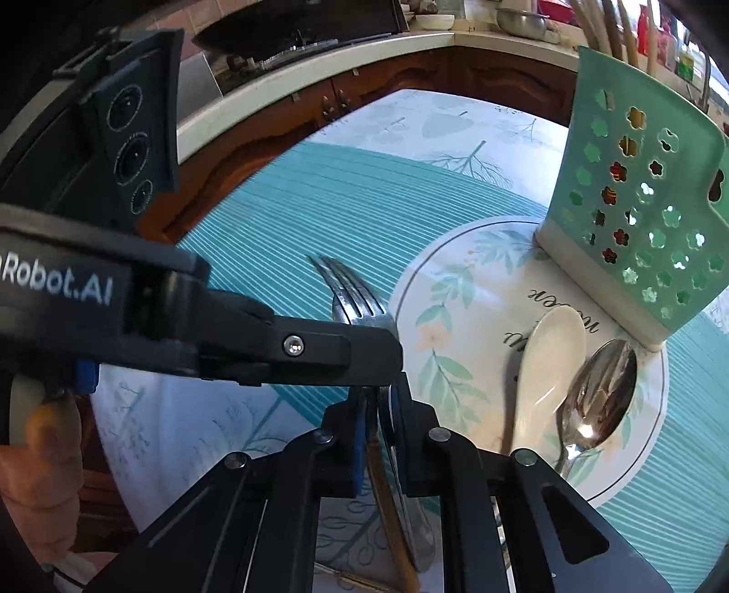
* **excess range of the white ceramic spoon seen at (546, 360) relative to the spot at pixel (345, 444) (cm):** 4.2
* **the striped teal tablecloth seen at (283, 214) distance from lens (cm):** 21.5
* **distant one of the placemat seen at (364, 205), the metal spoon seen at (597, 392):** placemat
